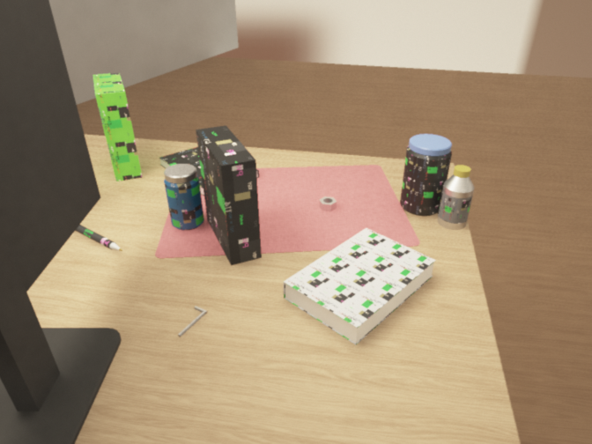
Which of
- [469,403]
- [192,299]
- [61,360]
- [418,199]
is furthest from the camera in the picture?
[418,199]

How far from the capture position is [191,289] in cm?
75.7

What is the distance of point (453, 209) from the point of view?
87.7 centimetres

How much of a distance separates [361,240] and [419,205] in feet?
0.62

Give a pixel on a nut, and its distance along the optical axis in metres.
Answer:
(328, 203), 0.955 metres

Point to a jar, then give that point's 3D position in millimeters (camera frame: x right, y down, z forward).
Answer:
(183, 196), at (-204, -46, 860)

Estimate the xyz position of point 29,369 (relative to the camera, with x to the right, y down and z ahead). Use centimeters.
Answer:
(-30.0, 16.7, 54.0)

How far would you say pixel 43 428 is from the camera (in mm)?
540

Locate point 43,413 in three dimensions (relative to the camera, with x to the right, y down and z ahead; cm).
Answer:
(-29.3, 22.4, 55.6)

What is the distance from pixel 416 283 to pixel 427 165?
25.9 cm

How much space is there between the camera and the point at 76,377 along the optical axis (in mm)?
600

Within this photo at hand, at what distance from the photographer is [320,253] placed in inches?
32.98

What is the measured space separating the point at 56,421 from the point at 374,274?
1.519 feet

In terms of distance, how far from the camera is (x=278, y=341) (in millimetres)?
658

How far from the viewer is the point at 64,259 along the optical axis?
0.83 m

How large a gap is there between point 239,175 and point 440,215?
42.2cm

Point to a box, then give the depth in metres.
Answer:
(230, 193), 0.736 metres

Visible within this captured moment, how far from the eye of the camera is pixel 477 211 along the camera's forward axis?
7.851ft

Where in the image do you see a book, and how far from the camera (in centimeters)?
(358, 284), 70.8 centimeters

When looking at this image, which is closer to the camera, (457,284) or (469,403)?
(469,403)

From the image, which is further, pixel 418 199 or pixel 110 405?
pixel 418 199
